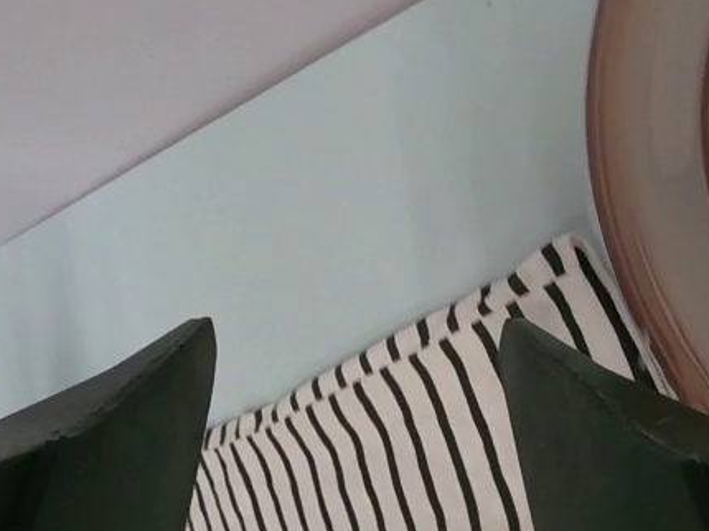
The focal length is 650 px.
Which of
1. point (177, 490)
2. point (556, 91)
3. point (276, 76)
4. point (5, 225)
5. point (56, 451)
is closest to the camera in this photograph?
point (56, 451)

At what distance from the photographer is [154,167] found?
0.42m

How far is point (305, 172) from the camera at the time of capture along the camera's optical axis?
0.35 metres

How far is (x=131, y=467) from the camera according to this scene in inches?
3.90

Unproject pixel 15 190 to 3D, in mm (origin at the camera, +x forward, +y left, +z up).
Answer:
(429, 245, 55)

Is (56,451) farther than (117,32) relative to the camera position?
No

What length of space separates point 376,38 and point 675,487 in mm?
283

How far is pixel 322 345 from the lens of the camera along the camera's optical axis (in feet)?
1.13

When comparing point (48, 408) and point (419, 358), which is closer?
point (48, 408)

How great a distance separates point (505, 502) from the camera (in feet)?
0.89

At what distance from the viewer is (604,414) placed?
0.292 ft

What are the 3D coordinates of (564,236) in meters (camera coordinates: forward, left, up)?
(0.257, -0.091, 0.013)

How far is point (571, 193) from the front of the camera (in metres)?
0.26

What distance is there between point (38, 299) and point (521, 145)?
450mm

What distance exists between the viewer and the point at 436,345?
296 mm

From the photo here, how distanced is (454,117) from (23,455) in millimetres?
258

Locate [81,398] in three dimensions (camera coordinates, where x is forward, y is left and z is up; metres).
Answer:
(0.098, 0.045, -0.022)

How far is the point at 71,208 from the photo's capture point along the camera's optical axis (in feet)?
1.60

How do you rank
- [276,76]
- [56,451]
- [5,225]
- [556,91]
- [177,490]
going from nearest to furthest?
[56,451]
[177,490]
[556,91]
[276,76]
[5,225]

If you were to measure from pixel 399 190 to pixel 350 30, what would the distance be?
86 mm

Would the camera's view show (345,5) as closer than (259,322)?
Yes

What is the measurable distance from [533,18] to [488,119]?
0.05 metres
